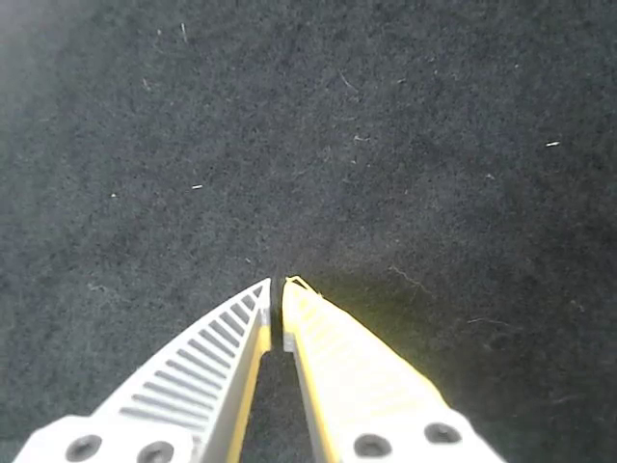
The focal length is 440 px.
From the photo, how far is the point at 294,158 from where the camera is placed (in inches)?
5.58

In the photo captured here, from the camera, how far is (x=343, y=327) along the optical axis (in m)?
0.105

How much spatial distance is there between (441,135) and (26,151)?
0.134 m

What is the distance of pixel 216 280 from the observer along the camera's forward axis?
0.466 feet

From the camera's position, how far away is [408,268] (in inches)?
5.59

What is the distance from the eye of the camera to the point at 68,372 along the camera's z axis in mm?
143

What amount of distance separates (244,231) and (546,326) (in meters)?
0.102

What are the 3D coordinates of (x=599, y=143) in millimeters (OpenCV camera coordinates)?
(97, -27, 142)

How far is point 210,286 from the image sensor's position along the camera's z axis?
0.142 meters

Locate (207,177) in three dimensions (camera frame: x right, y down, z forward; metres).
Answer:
(-0.029, -0.016, 0.142)

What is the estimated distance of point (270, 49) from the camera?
14.2cm

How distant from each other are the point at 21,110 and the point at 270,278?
0.317 ft

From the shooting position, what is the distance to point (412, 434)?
72 millimetres

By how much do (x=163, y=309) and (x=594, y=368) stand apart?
14.1 centimetres

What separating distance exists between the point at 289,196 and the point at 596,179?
0.099 meters

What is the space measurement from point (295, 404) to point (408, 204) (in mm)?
74

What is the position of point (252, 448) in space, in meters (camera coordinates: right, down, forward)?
(-0.015, 0.072, 0.143)

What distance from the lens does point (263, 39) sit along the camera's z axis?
0.142m
